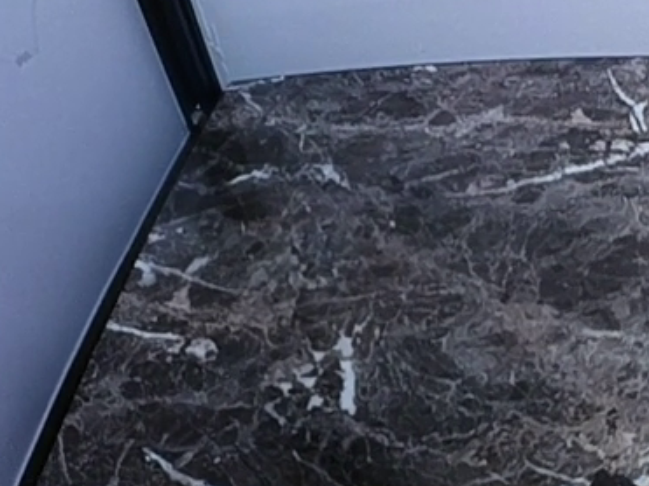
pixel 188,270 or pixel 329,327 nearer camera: Pixel 329,327
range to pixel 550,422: 212 millimetres
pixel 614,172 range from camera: 296 millimetres
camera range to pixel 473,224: 293 millimetres
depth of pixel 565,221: 281 millimetres
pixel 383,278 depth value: 281 millimetres
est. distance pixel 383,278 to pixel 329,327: 35 millimetres
